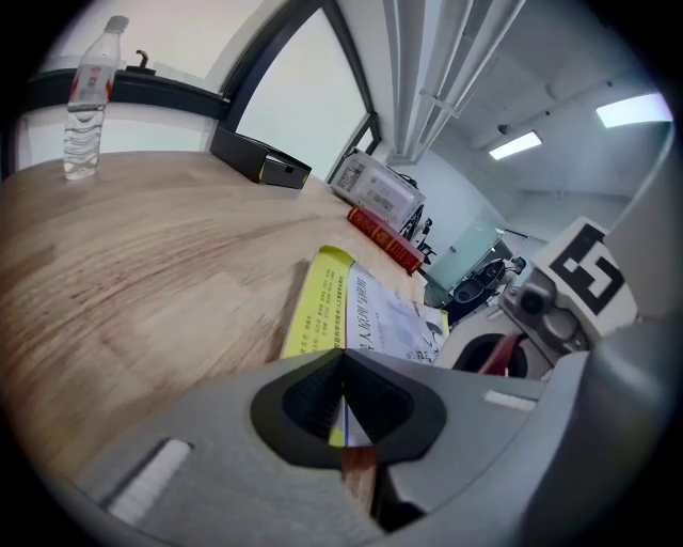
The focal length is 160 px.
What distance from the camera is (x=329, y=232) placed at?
336mm

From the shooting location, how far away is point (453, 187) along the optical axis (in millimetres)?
3200

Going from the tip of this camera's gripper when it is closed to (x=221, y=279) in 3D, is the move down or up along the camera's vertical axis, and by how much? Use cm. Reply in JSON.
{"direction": "up", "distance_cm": 4.7}

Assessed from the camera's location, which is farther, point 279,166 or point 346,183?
point 346,183

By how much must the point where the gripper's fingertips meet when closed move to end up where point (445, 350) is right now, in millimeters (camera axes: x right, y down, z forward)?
(79, 13, 3)

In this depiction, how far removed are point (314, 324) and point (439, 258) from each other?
4528 millimetres

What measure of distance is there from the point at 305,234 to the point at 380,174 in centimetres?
64.5

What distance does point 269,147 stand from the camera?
0.43 metres

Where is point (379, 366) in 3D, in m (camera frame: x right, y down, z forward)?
(0.021, 0.051, 0.078)

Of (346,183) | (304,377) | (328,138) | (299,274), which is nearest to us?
(304,377)

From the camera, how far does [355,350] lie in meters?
0.10

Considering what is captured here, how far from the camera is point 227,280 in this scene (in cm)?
12.2

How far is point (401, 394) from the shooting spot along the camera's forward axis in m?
0.05

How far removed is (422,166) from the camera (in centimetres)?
324.6

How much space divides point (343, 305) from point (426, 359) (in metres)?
0.12

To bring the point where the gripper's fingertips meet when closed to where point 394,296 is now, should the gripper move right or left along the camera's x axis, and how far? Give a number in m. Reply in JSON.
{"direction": "right", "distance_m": 0.073}

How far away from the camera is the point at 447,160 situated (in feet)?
9.91

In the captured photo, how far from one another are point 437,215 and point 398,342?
14.175 feet

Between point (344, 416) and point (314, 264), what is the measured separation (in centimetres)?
14.2

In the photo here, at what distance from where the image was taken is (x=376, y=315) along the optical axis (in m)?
0.18

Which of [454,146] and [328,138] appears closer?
[328,138]

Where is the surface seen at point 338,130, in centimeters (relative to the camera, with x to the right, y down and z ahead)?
(-2.6, -157.4, 146.1)

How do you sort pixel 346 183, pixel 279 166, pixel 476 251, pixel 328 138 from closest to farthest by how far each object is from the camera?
pixel 279 166
pixel 346 183
pixel 328 138
pixel 476 251

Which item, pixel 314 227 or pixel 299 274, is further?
pixel 314 227

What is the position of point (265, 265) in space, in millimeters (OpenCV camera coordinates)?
(-80, -7, 160)

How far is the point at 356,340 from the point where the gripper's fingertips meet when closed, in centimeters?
2.7

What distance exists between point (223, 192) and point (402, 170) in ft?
14.11
